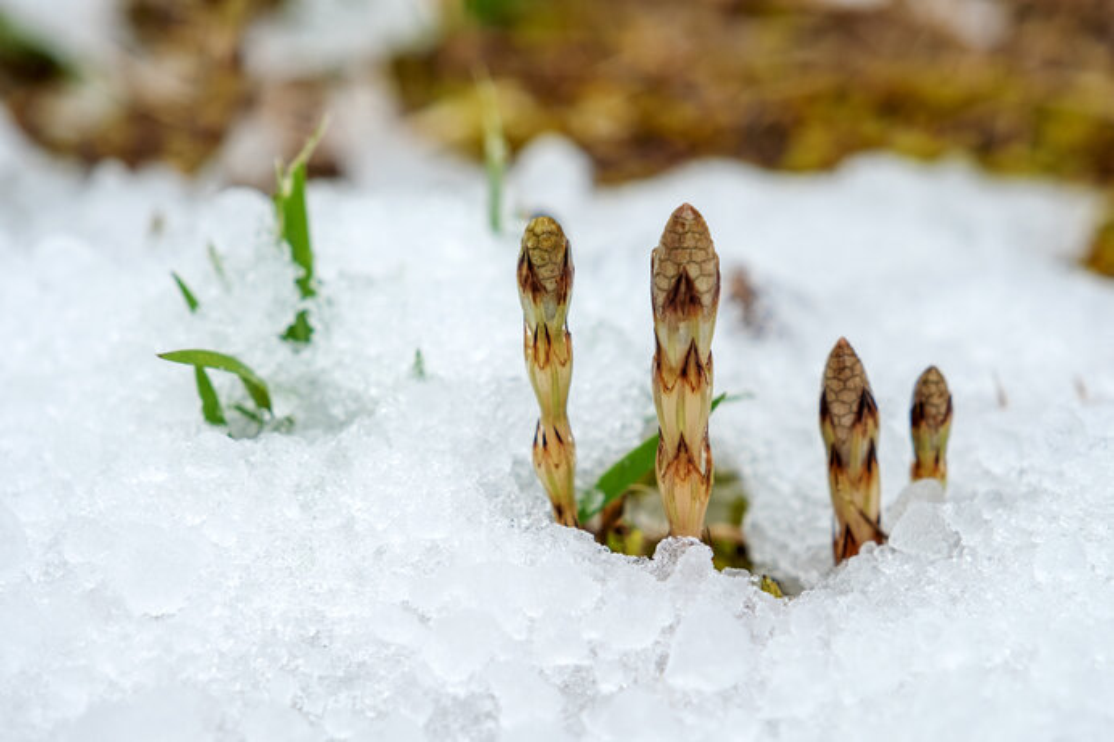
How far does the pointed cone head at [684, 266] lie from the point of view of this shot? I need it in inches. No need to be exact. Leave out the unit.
9
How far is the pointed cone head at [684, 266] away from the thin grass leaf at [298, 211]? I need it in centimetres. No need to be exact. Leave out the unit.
9
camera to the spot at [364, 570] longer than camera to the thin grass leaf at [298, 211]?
No
